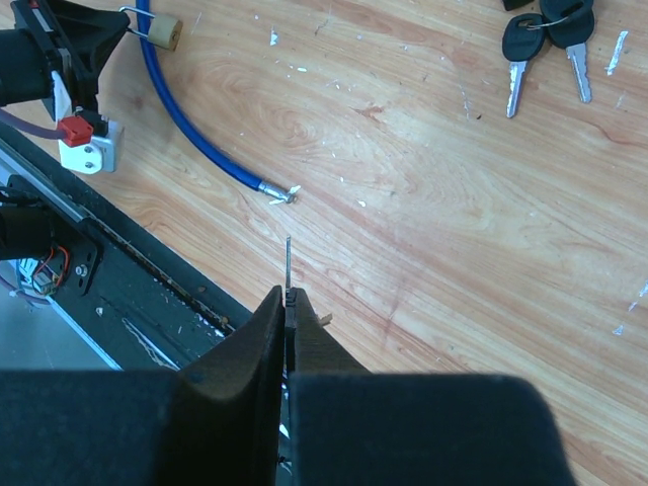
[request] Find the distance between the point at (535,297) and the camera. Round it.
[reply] It's 12 inches away.
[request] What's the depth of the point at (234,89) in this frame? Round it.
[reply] Somewhere near 16 inches.
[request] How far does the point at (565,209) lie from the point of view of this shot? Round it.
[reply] That's 11 inches.
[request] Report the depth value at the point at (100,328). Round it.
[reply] Around 19 inches.
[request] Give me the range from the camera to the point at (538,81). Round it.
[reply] 11 inches, roughly.
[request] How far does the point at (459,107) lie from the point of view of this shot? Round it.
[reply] I'd say 12 inches.
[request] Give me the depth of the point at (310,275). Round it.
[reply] 15 inches or so.
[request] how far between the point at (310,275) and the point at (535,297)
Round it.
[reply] Around 7 inches, point to point.
